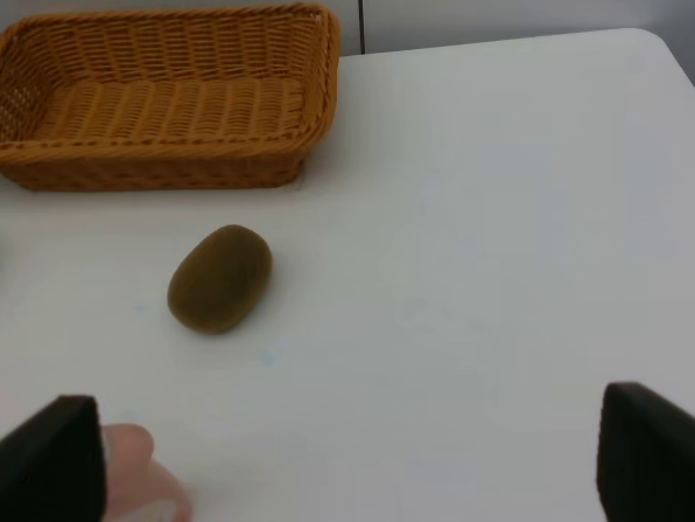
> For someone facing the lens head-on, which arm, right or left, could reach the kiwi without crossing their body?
right
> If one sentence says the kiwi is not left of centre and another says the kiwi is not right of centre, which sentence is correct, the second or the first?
the second
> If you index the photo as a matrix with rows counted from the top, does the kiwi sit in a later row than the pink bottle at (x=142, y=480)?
no
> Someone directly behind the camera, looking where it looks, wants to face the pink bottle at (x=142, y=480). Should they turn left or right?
left
